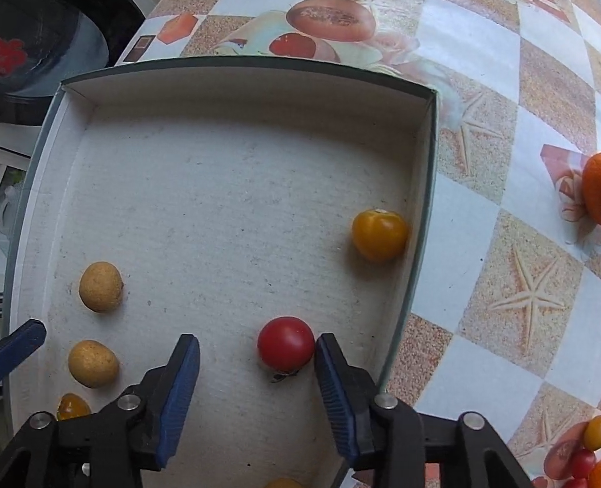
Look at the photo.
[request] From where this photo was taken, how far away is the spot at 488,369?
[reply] 4.7 in
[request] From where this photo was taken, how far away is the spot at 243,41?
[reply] 6.0 in
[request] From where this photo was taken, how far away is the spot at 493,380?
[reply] 4.6 in
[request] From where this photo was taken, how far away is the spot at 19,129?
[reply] 19.3 in
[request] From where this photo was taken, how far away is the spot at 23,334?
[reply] 4.5 in
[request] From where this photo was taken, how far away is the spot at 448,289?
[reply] 5.0 in
